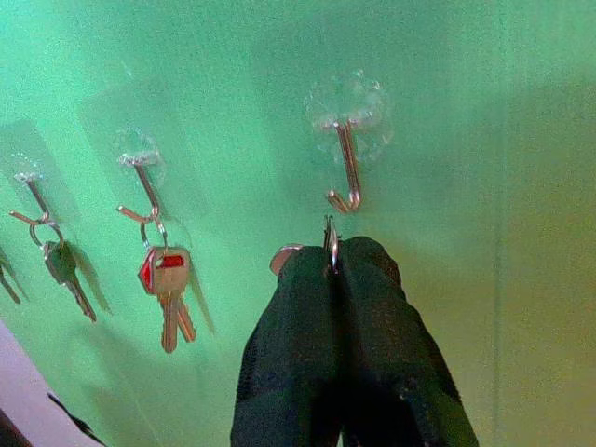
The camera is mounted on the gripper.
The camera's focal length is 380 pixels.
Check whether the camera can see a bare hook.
Yes
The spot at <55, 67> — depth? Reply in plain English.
The depth is 13.8 centimetres.
